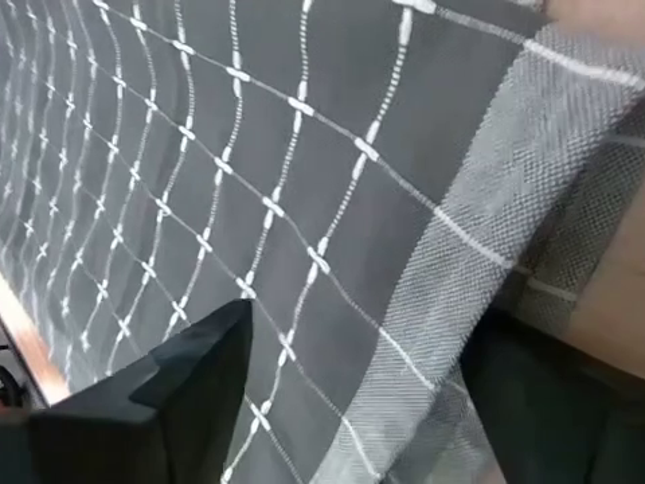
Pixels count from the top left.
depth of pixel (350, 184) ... 12.1 cm
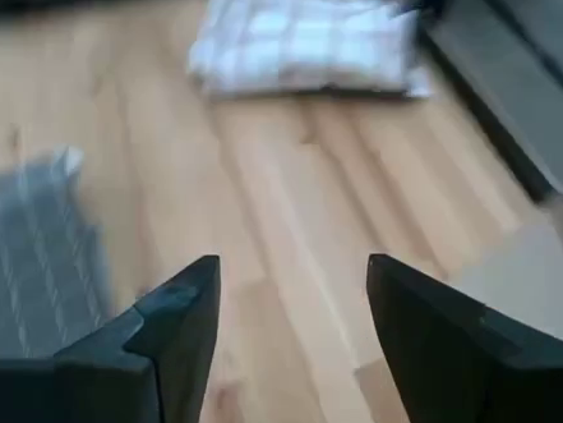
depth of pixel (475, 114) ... 54.2 cm
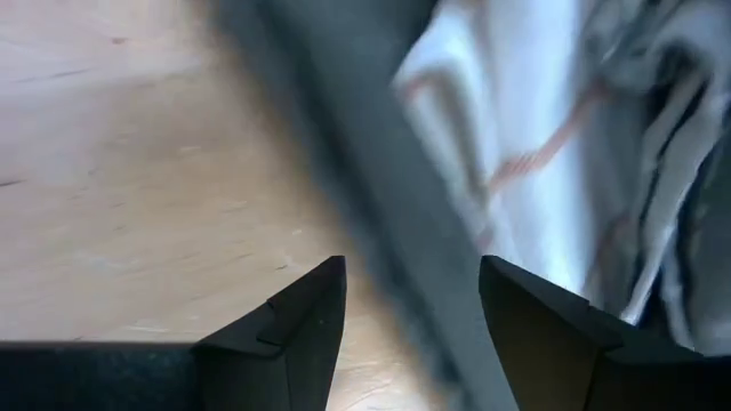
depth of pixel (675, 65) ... 16.1 cm
